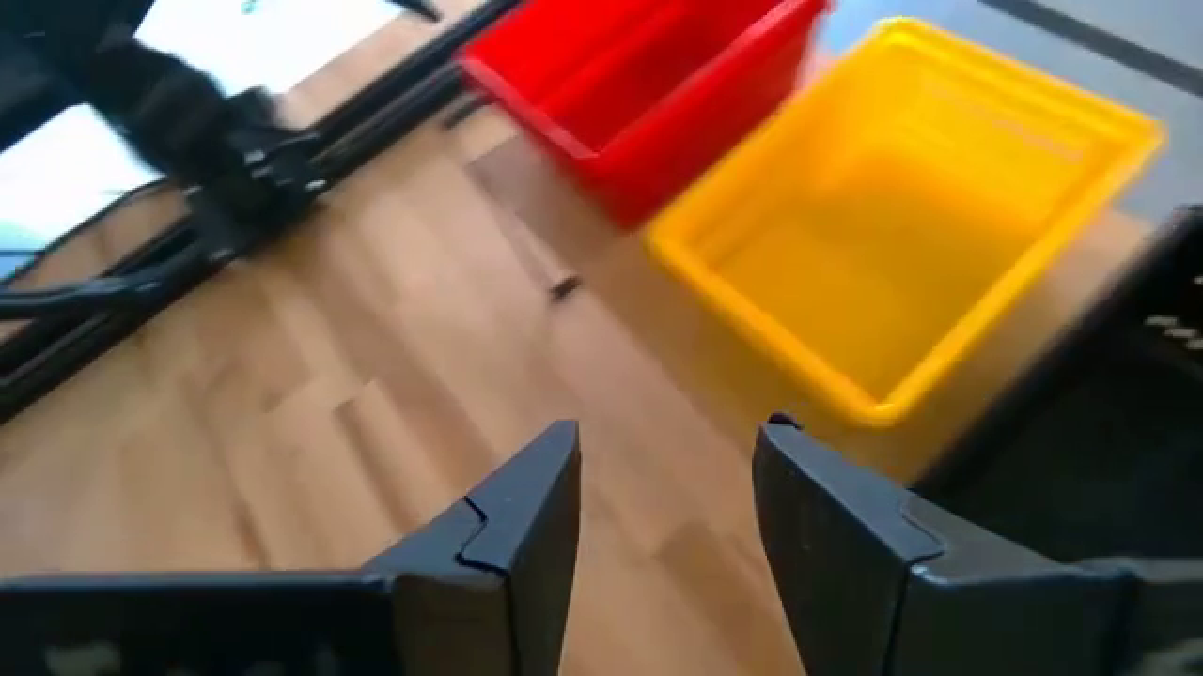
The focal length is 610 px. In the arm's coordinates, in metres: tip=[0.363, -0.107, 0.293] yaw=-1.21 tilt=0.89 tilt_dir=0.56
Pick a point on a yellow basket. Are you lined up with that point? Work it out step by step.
Yellow basket: at (871, 228)
Going straight down, the gripper lands at: (745, 605)
Gap right in the picture ≈ 0.080 m
Gap up in the picture ≈ 0.146 m
Picture right, in the arm's axes = (cos(yaw), sin(yaw)) = (cos(-1.21), sin(-1.21)) = (0.353, -0.936)
Picture up, in the arm's axes = (-sin(yaw), cos(yaw)) = (0.936, 0.353)
Move = gap right × picture right + gap up × picture up = 0.080 × (0.353, -0.936) + 0.146 × (0.936, 0.353) = (0.165, -0.023) m
Goal = tip + move = (0.363, -0.107) + (0.165, -0.023) = (0.528, -0.130) m
Distance to move = √(0.165² + (-0.023)²) = 0.167 m
Lined up (within 0.02 m)? 0.167 ≥ 0.02, so no
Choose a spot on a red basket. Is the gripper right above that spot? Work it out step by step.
Red basket: at (636, 81)
Going straight down, the gripper lands at: (745, 605)
Gap right in the picture ≈ -0.030 m
Gap up in the picture ≈ 0.280 m
Picture right, in the arm's axes = (cos(yaw), sin(yaw)) = (cos(-1.21), sin(-1.21)) = (0.353, -0.936)
Picture up, in the arm's axes = (-sin(yaw), cos(yaw)) = (0.936, 0.353)
Move = gap right × picture right + gap up × picture up = -0.030 × (0.353, -0.936) + 0.280 × (0.936, 0.353) = (0.251, 0.127) m
Goal = tip + move = (0.363, -0.107) + (0.251, 0.127) = (0.614, 0.020) m
Distance to move = √(0.251² + 0.127²) = 0.281 m
Lined up (within 0.02 m)? 0.281 ≥ 0.02, so no
